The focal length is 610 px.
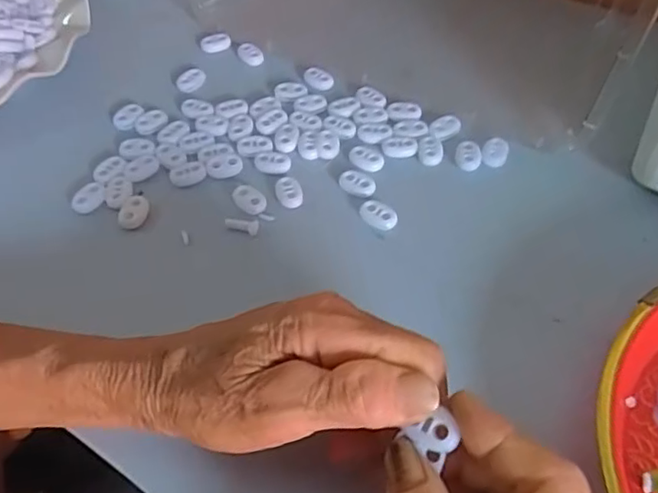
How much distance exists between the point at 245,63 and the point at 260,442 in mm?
295

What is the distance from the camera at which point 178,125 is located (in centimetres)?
38.8

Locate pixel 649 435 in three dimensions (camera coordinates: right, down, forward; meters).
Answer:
(0.138, 0.081, 0.268)

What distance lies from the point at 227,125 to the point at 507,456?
272 mm

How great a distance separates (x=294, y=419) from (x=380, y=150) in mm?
215

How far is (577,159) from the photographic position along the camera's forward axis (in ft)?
1.210

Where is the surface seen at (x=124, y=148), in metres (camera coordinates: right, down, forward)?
(-0.127, -0.061, 0.371)

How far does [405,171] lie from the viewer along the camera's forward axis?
37.0 centimetres

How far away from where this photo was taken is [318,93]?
407mm

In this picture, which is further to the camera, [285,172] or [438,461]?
[285,172]

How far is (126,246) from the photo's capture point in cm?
34.1

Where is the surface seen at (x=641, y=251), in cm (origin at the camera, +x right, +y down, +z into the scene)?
(16.7, 0.3, 33.3)

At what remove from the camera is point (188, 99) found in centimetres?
40.3

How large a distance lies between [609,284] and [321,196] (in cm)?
16.2

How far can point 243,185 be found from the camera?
14.01 inches

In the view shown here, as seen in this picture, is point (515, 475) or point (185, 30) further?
point (185, 30)

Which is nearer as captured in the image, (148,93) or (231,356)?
(231,356)

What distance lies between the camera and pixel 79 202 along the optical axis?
346 millimetres

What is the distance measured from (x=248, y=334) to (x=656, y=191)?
259 millimetres

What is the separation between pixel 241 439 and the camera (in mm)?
213

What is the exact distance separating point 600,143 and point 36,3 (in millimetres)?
399

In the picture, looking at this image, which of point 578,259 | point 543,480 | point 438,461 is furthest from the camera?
point 578,259

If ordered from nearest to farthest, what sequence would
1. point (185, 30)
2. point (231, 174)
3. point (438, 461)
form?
point (438, 461) < point (231, 174) < point (185, 30)
